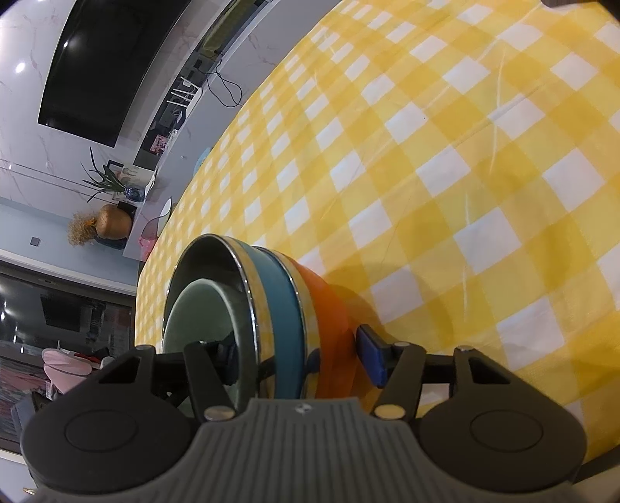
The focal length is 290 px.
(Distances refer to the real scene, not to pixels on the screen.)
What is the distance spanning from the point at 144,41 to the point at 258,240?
5.526 ft

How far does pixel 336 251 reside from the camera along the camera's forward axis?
0.216 meters

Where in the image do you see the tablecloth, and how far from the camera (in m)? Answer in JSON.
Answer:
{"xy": [465, 154], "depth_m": 0.151}

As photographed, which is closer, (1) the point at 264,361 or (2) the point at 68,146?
(1) the point at 264,361

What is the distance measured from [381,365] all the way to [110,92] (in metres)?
2.024

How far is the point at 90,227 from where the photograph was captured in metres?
2.080

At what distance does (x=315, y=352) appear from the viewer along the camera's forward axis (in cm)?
11.6

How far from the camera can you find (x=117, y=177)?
185.1cm

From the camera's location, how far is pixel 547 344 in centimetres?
9.6

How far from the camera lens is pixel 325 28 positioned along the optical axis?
32.8cm

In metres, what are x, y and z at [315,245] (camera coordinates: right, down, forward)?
(0.008, -0.012, 0.234)

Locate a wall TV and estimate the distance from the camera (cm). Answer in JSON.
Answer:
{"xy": [108, 62], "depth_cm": 110.5}

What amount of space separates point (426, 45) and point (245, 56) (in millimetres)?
1442

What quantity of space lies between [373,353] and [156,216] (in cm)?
229.9

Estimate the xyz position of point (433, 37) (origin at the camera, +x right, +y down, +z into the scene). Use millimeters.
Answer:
(113, -198, 182)

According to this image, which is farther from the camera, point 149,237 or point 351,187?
point 149,237

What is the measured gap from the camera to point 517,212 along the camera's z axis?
122 mm

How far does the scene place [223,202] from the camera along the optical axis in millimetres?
401

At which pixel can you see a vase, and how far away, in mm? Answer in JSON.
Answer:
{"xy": [112, 222], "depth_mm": 2070}

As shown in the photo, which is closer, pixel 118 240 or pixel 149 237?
pixel 149 237
